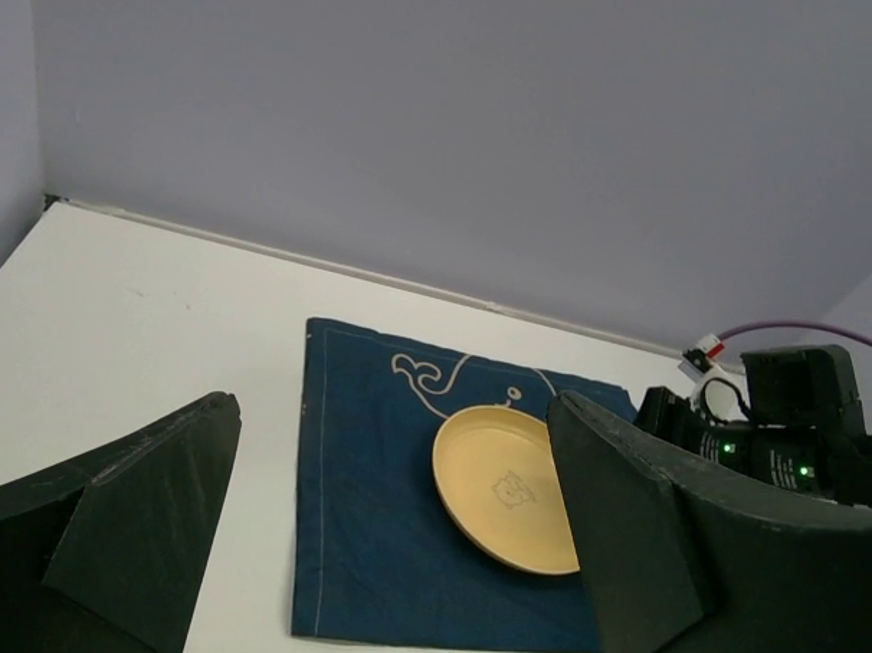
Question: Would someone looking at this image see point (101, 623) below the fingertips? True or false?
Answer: True.

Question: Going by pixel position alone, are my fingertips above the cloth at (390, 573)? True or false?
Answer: True.

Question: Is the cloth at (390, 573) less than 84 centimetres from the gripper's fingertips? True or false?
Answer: True.

